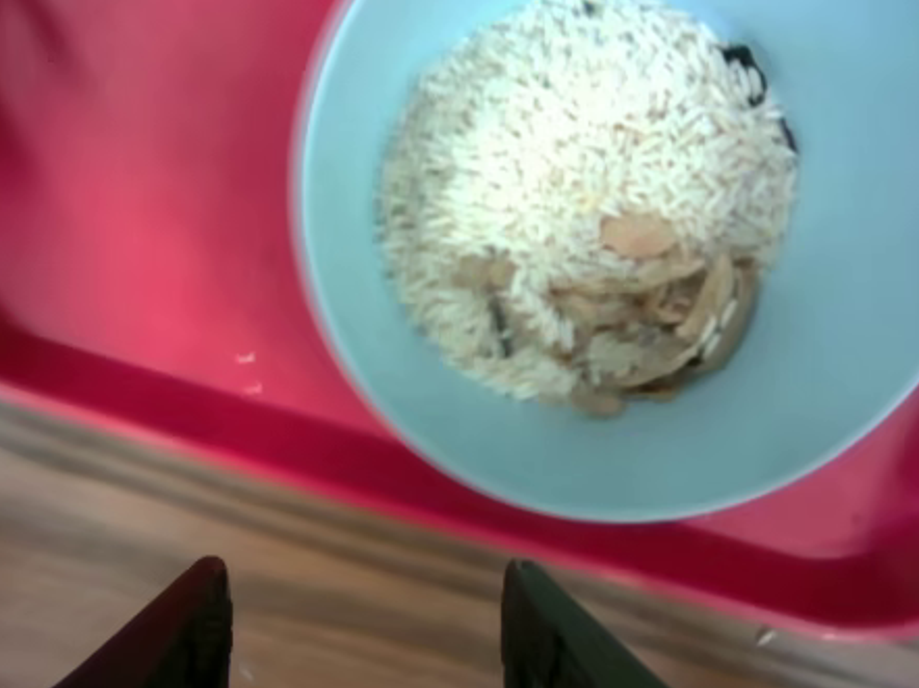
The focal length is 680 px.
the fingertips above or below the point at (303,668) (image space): above
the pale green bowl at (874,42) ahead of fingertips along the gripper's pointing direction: 2.7 inches
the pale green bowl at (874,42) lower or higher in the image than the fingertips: higher
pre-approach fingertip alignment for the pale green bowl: 3.8 inches to the right, 2.8 inches up
